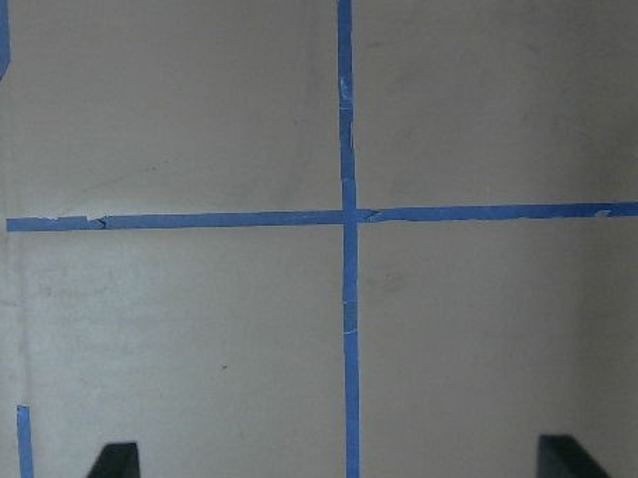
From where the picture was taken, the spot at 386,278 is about 47.6 cm away.
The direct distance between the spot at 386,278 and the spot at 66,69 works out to 27.4 cm.
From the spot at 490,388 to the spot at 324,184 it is 19.3 cm.
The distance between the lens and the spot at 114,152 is 46.2 cm.
